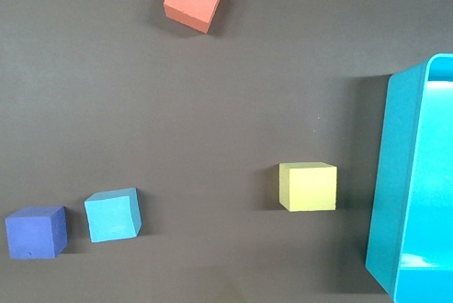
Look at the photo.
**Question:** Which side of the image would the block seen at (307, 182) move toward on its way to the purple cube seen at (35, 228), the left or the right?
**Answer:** Left

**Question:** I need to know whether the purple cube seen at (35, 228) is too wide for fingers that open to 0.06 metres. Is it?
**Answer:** Yes

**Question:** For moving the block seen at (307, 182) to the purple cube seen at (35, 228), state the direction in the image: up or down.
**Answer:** Down

